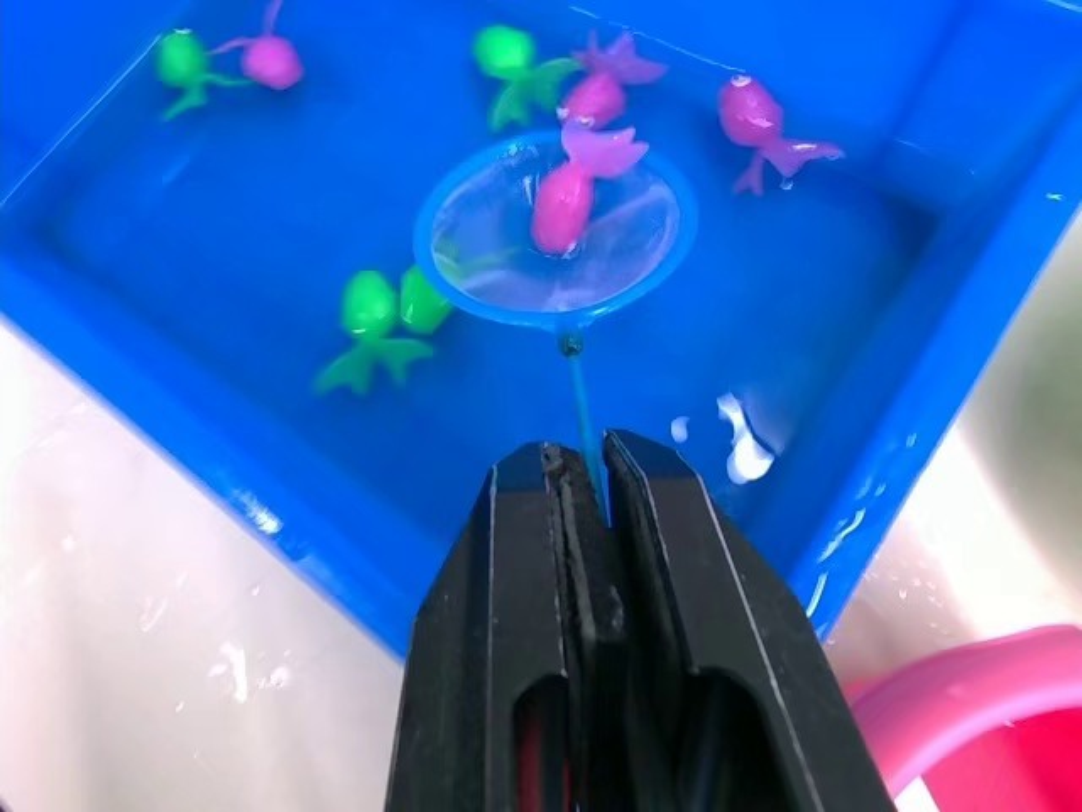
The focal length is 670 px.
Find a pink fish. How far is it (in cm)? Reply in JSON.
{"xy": [563, 205], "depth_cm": 17.5}
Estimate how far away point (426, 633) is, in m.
0.061
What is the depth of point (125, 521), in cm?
22.7
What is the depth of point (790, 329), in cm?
19.4
